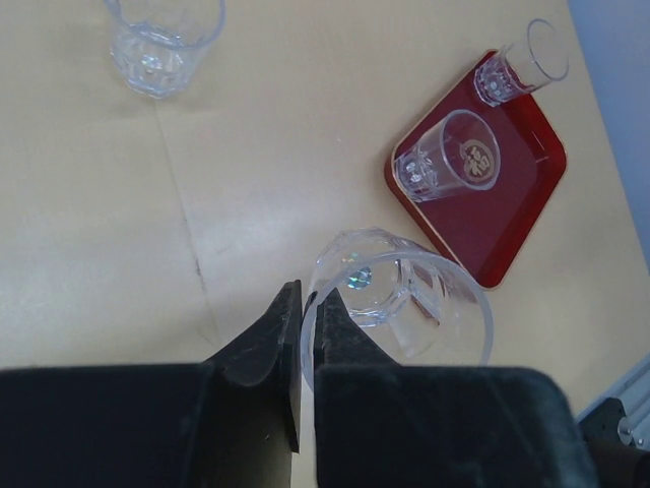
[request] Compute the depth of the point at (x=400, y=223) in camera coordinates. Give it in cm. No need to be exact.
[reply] Maybe 35 centimetres.
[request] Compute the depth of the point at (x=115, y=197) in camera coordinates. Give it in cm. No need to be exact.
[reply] Maybe 24 centimetres.
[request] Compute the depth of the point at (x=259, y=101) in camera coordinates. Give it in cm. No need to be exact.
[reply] Maybe 30 centimetres.
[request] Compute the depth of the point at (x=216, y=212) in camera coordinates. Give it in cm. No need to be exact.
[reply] Maybe 27 centimetres.
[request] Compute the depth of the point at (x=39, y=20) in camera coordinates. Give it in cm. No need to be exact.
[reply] Maybe 24 centimetres.
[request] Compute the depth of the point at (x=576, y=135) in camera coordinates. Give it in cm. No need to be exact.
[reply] Maybe 52 centimetres.
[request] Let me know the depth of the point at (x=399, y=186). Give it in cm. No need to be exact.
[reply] Roughly 34 centimetres from the viewpoint.
